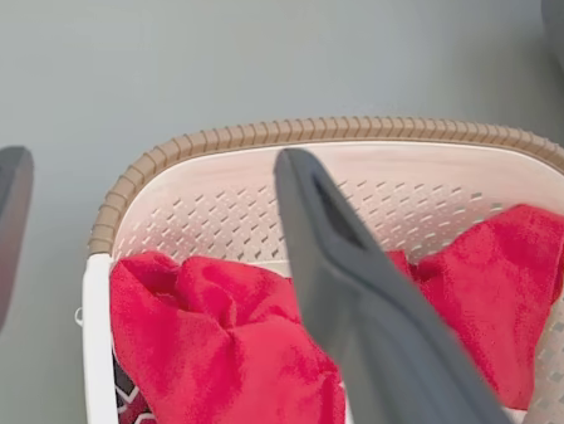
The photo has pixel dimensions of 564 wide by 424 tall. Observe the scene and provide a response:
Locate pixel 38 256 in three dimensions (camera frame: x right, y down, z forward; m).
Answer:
(-0.145, 0.028, 0.354)

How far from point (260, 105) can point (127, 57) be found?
0.349 ft

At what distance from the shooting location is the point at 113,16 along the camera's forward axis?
1.457 ft

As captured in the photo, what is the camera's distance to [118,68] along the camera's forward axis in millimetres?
428

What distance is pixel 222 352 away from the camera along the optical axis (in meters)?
0.272

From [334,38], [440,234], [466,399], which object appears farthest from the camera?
[334,38]

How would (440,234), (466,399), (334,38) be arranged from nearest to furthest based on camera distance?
(466,399) → (440,234) → (334,38)

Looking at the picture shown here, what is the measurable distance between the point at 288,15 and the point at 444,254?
246 mm

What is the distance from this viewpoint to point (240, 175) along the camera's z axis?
0.305 meters

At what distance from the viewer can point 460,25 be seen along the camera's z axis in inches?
23.41

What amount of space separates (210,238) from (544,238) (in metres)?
0.179

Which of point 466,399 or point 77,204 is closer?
point 466,399

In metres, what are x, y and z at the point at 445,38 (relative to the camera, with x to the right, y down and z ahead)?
(0.143, -0.156, 0.579)

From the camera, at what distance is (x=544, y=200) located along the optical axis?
36.9cm

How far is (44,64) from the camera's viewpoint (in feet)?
1.327

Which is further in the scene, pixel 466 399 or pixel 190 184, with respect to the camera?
pixel 190 184

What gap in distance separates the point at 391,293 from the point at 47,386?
0.300 meters

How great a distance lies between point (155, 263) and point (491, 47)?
424 millimetres

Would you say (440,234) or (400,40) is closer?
(440,234)

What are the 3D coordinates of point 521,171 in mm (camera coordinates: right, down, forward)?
(124, -23, 362)

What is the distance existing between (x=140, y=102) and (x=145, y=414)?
22.6cm

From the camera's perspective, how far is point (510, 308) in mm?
369

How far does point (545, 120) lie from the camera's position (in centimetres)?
57.5
